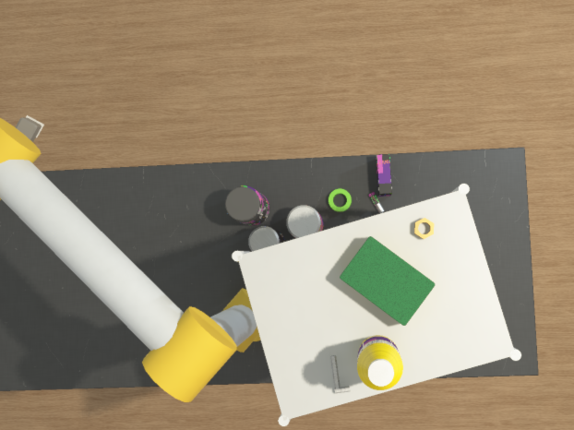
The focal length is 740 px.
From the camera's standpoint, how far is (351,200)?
5.442 feet

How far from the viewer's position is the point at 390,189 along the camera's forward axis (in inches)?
63.22

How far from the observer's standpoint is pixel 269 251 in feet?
3.401

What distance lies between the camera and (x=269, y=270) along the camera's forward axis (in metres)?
1.035

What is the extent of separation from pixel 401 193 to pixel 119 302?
830 mm

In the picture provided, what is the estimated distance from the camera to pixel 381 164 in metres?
1.611

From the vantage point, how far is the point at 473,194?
165.0 cm

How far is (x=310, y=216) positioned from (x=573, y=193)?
1.101 meters

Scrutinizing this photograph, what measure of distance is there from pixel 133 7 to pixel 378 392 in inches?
72.41

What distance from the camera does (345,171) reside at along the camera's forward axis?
66.27 inches

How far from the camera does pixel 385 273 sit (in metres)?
0.978

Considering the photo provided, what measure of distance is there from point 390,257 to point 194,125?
1.543 m

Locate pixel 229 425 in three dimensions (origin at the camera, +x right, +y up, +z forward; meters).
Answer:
(-0.182, -0.667, 2.343)

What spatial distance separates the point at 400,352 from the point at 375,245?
0.156 meters

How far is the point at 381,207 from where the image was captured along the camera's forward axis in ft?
5.436

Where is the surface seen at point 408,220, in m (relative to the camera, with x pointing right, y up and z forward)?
(0.169, -0.007, 1.019)

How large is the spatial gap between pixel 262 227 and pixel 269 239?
29mm

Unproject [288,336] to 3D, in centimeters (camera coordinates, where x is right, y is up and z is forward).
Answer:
(0.2, -16.9, 102.7)
